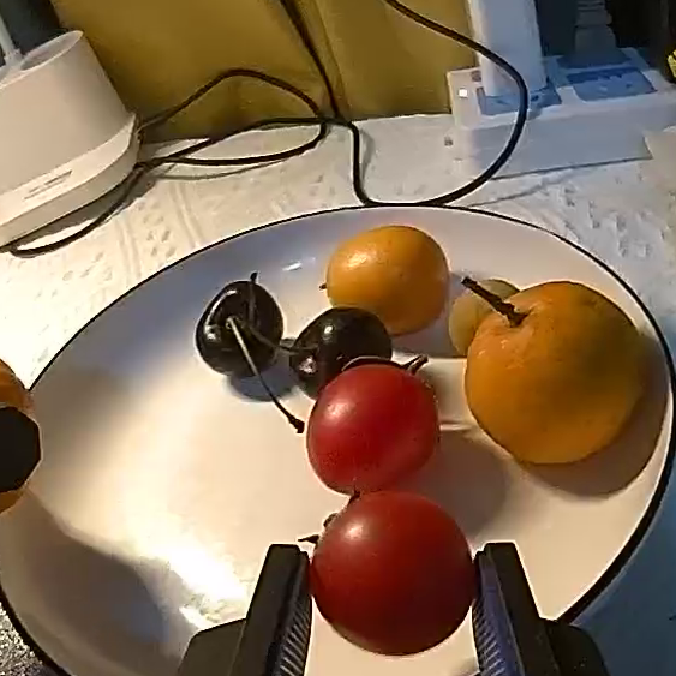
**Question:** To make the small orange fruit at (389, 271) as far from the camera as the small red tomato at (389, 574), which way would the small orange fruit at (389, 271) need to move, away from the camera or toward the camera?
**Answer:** toward the camera

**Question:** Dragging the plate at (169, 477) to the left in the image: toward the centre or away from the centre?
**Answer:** away from the centre

